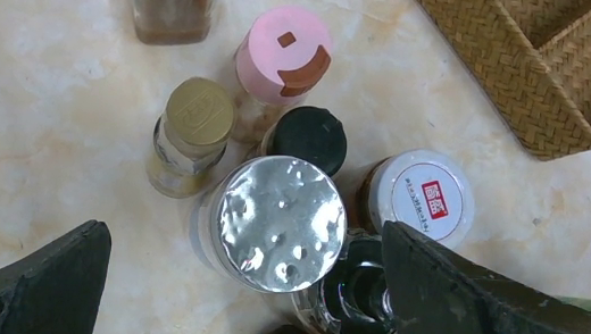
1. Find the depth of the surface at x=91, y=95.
Roughly 0.331m.
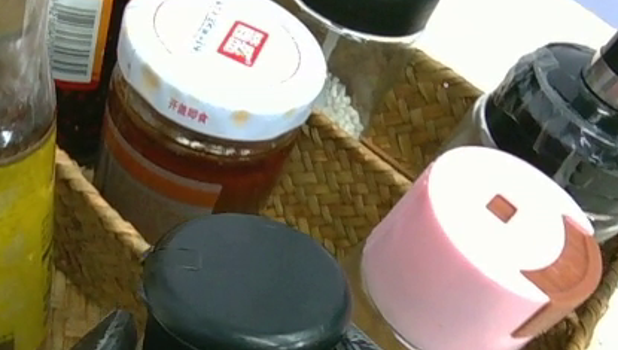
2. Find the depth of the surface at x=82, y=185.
Roughly 0.180m.
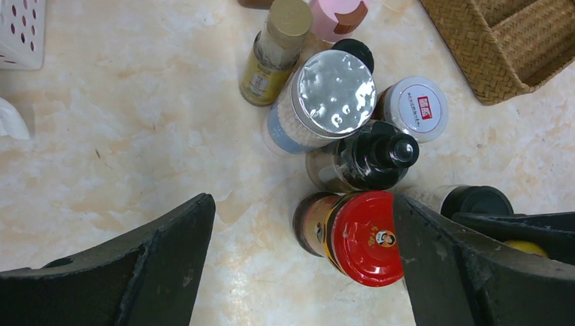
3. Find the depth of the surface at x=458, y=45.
Roughly 0.391m.
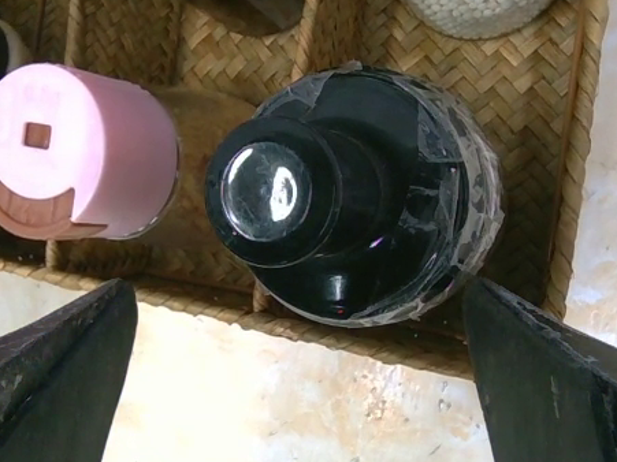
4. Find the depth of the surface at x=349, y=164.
Roughly 0.099m.
